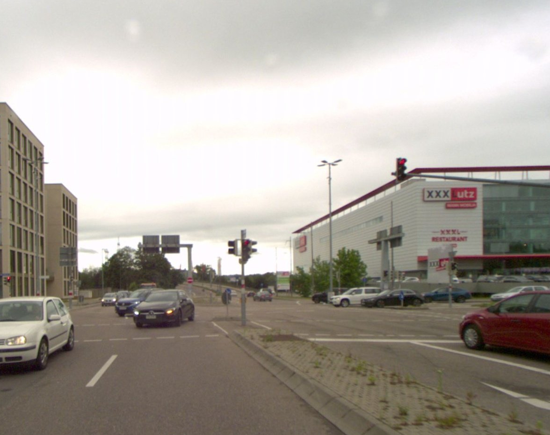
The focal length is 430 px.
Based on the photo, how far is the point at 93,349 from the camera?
10403mm

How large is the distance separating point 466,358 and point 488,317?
117 centimetres

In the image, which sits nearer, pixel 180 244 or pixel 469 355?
pixel 469 355

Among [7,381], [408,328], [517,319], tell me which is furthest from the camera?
[408,328]

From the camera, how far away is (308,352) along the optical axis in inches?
353

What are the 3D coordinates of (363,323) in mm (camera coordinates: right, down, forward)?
(3486, 4487, 18643)

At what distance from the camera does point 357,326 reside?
17473 mm

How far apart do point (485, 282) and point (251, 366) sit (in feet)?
193

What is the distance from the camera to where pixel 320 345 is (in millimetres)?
11402

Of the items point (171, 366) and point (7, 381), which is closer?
point (7, 381)

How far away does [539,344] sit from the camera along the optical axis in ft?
30.9

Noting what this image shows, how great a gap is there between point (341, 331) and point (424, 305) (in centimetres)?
1795

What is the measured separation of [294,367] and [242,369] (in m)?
1.17

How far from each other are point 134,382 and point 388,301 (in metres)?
28.4

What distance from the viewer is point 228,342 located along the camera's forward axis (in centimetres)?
1141

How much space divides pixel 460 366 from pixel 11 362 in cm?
872

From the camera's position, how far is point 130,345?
11.0 metres

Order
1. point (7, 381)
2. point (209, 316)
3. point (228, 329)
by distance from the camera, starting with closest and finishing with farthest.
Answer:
point (7, 381) < point (228, 329) < point (209, 316)

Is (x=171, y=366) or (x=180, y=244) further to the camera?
(x=180, y=244)

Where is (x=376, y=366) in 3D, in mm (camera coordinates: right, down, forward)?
(1929, 2985, 8816)

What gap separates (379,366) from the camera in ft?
28.7

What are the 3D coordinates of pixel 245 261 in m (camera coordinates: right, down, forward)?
(-1.20, 1.58, 15.46)

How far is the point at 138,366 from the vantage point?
8.13 meters
